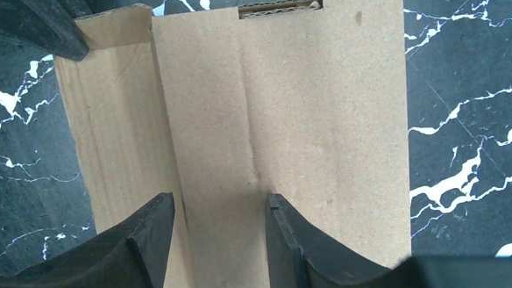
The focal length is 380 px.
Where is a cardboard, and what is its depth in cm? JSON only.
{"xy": [283, 71], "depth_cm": 13.7}
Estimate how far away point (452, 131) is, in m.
0.201
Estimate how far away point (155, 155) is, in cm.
19.0
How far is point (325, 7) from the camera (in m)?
0.132
